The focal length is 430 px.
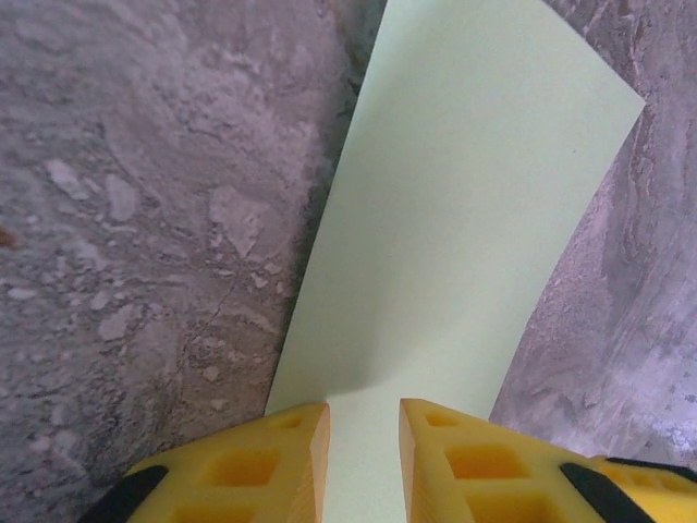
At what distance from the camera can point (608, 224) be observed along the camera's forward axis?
158mm

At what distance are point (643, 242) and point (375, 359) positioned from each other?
0.166 metres

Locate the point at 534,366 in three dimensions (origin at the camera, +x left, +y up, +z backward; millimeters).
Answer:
(-70, -41, -166)

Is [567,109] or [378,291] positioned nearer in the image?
[378,291]

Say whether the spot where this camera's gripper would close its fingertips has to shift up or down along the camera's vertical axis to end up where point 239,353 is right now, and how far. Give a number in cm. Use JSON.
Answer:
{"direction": "up", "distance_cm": 2.0}

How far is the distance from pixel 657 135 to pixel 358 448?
0.502 ft

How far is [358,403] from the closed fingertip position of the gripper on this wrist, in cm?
0.6

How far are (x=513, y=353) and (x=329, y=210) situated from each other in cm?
10.3

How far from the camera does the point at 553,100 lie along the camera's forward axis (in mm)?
103

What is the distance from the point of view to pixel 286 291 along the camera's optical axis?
0.073 meters

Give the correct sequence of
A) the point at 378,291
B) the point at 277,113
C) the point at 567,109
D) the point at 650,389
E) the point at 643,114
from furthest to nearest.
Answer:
the point at 650,389, the point at 643,114, the point at 567,109, the point at 378,291, the point at 277,113

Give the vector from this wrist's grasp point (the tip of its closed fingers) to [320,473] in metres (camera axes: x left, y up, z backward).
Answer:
(0.008, -0.006, 0.010)

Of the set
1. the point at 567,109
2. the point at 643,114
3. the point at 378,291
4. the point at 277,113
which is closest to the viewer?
the point at 277,113

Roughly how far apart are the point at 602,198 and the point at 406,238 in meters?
0.097

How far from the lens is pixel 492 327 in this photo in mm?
128

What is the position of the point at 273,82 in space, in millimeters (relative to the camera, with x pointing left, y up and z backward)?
(11, 24, -58)

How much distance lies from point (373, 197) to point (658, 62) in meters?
0.119

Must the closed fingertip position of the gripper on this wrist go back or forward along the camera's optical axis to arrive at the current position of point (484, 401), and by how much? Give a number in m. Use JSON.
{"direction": "forward", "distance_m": 0.053}

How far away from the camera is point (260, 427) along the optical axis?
0.076 meters

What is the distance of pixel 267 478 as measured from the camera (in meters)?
0.071

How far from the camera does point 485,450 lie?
0.070 metres

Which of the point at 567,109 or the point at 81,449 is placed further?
the point at 567,109

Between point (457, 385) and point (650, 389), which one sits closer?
point (457, 385)

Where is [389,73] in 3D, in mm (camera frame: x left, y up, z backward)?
(-6, 31, -69)

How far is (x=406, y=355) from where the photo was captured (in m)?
0.104

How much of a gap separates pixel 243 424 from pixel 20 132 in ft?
0.186

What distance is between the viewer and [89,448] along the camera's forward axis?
61mm
